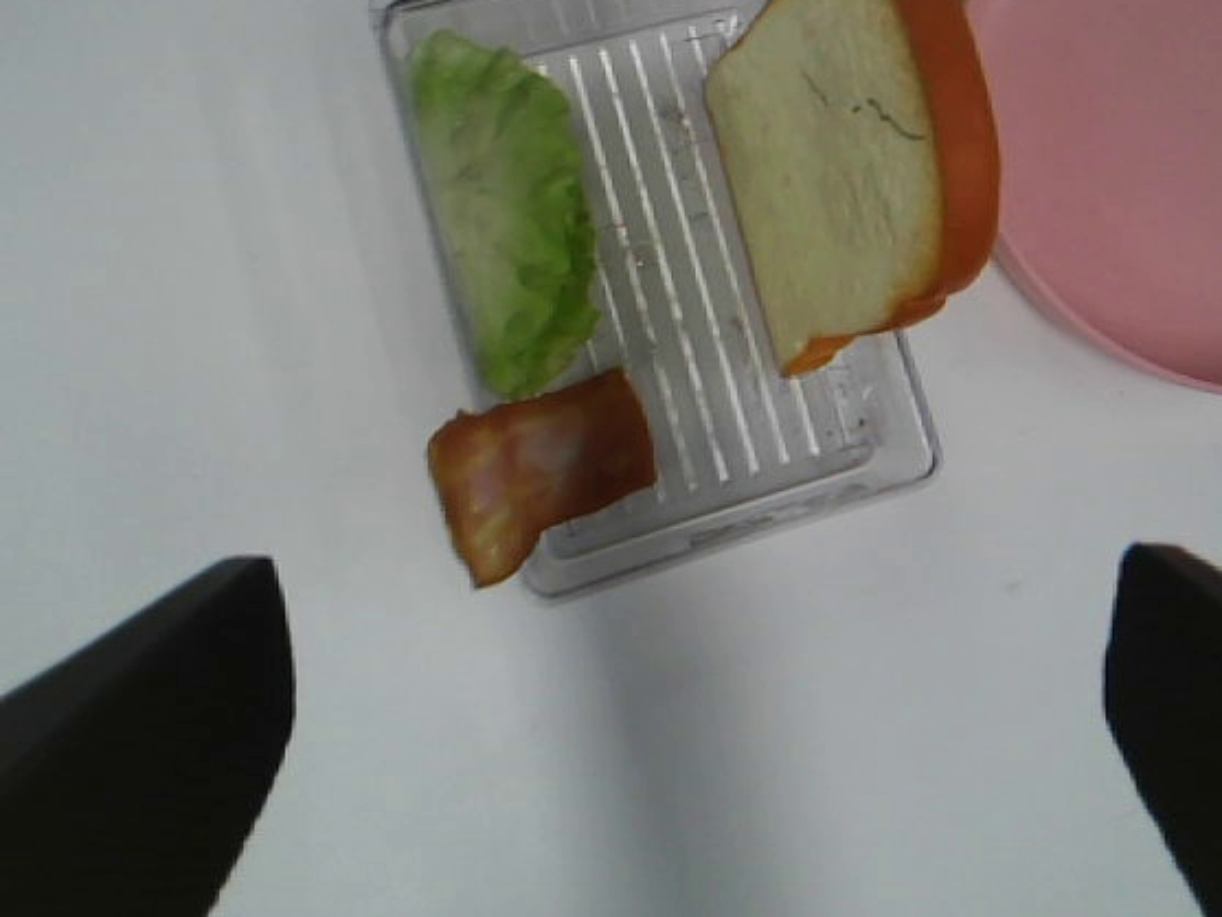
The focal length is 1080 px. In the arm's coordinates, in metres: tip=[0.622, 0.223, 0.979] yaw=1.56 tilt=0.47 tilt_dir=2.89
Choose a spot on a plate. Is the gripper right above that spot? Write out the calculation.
Plate: at (1192, 23)
Spot straight below the gripper: (596, 499)
Gap right in the image ≈ 0.222 m
Gap up in the image ≈ 0.180 m
Image right, in the arm's axes = (cos(yaw), sin(yaw)) = (cos(1.56), sin(1.56)) = (0.011, 1.000)
Image up, in the arm's axes = (-sin(yaw), cos(yaw)) = (-1.000, 0.011)
Move = gap right × image right + gap up × image up = 0.222 × (0.011, 1.000) + 0.180 × (-1.000, 0.011) = (-0.178, 0.224) m
Target = tip + move = (0.622, 0.223) + (-0.178, 0.224) = (0.444, 0.447) m
Length of the move = √((-0.178)² + 0.224²) = 0.286 m
Lined up (within 0.02 m)? 0.286 ≥ 0.02, so no
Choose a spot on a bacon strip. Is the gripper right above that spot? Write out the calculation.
Bacon strip: at (518, 468)
Spot straight below the gripper: (596, 499)
Gap right in the image ≈ -0.025 m
Gap up in the image ≈ 0.011 m
Image right, in the arm's axes = (cos(yaw), sin(yaw)) = (cos(1.56), sin(1.56)) = (0.011, 1.000)
Image up, in the arm's axes = (-sin(yaw), cos(yaw)) = (-1.000, 0.011)
Move = gap right × image right + gap up × image up = -0.025 × (0.011, 1.000) + 0.011 × (-1.000, 0.011) = (-0.011, -0.025) m
Target = tip + move = (0.622, 0.223) + (-0.011, -0.025) = (0.611, 0.198) m
Length of the move = √((-0.011)² + (-0.025)²) = 0.027 m
Lined up (within 0.02 m)? 0.027 ≥ 0.02, so no
